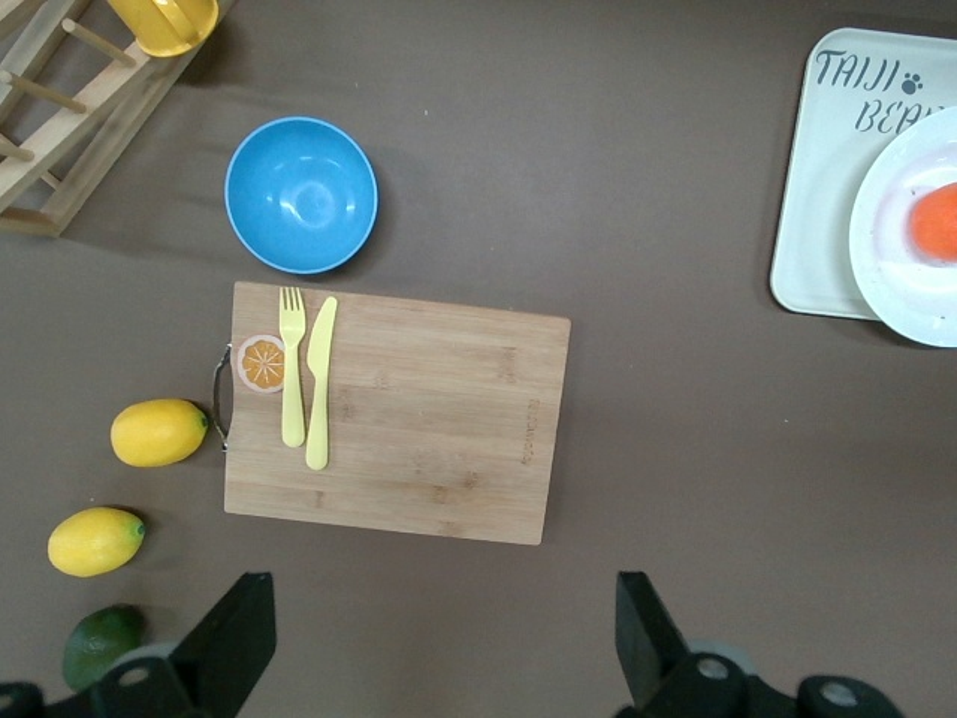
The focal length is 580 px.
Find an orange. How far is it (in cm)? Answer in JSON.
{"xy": [932, 223], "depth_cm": 54.6}
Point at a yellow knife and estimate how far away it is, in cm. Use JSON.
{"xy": [320, 343], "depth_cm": 56.3}
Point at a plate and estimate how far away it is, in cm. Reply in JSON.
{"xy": [908, 287], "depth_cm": 57.9}
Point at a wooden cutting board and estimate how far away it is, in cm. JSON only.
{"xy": [446, 389], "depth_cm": 57.4}
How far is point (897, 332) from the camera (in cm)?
58.9
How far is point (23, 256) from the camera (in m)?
0.562
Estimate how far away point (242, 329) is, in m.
0.563
